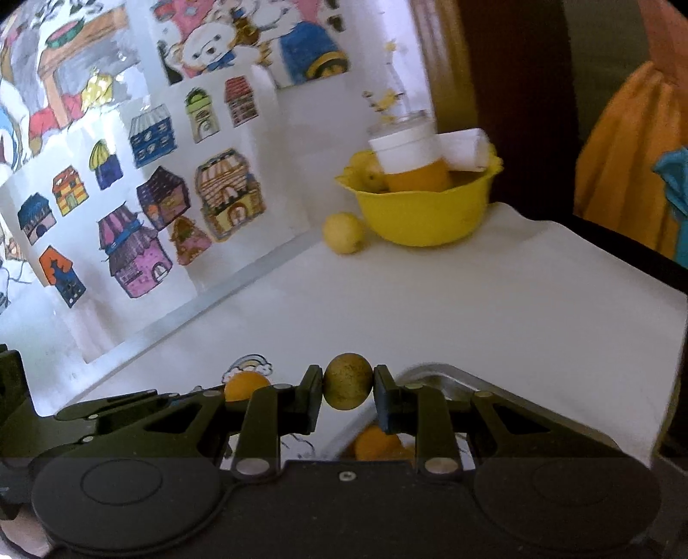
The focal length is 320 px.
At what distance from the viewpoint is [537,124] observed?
470 mm

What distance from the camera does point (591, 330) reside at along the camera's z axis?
9.61 inches

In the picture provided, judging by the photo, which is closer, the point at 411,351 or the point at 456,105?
the point at 411,351

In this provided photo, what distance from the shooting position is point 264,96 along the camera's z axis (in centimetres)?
33.9

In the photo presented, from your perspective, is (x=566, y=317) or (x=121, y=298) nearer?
(x=566, y=317)

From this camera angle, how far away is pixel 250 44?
29.7 centimetres

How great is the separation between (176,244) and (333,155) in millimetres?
251

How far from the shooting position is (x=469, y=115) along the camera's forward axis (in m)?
0.383

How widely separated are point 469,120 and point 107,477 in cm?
50.1

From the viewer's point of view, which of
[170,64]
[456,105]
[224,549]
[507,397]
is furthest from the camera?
[456,105]

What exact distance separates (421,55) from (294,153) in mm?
245

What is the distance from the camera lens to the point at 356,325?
13.20 inches

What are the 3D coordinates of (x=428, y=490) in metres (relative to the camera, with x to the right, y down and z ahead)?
(0.014, 0.034, 0.048)

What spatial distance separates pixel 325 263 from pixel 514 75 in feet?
1.496

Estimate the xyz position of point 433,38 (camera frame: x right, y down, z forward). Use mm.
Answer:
(120, -359, 330)

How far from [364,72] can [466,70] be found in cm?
15.3

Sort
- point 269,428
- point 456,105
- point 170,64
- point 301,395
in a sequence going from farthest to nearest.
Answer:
point 456,105 > point 170,64 > point 301,395 > point 269,428

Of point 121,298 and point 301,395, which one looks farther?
point 121,298

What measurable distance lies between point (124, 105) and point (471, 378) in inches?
17.21

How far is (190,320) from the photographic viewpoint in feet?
1.346

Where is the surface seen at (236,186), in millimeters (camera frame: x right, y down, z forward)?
(-139, -137, 372)

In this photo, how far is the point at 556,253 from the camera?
13.20 inches

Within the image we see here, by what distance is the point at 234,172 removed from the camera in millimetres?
363
